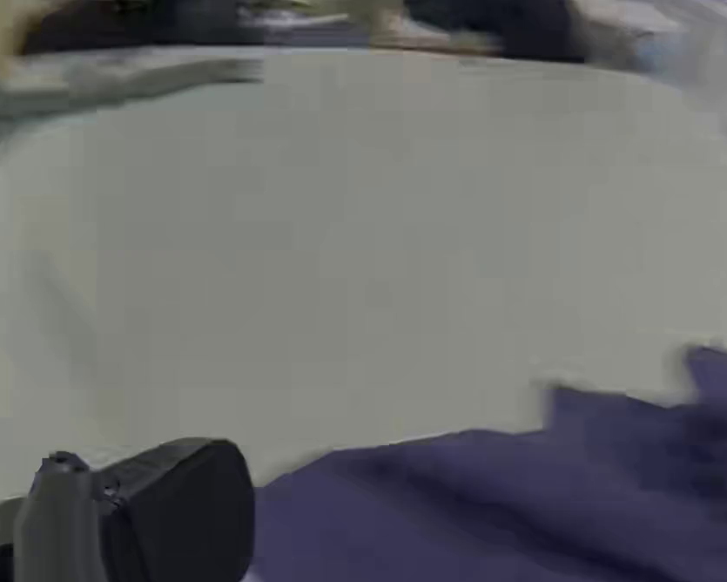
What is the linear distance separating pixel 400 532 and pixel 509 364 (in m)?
0.171

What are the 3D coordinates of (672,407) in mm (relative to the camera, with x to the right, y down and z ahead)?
(244, 104, 344)

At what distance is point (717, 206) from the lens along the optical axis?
55.9cm

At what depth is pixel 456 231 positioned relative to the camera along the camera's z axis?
1.770 feet

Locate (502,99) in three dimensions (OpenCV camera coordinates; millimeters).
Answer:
(239, -342, 813)

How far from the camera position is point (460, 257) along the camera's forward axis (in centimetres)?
50.5

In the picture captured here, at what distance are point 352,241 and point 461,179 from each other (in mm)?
185

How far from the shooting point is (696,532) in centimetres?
26.1

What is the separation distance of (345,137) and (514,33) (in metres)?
0.623

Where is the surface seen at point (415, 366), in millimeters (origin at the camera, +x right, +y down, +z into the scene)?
(42, 63, 410)

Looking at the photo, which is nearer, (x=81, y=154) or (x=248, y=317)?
(x=248, y=317)

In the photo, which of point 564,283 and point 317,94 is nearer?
point 564,283

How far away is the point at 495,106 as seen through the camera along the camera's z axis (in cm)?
79.2

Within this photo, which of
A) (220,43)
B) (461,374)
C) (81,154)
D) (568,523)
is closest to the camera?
(568,523)

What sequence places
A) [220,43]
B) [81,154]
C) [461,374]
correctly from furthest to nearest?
[220,43] > [81,154] > [461,374]

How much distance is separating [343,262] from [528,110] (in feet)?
1.627

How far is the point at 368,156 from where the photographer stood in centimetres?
66.4

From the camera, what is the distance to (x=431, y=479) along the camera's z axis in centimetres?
32.7

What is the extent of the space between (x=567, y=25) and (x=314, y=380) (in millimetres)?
1045

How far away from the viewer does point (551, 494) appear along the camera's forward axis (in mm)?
298

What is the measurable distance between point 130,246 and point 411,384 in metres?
0.357

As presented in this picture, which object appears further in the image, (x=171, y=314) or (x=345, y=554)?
(x=171, y=314)

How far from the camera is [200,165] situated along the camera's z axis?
25.96 inches
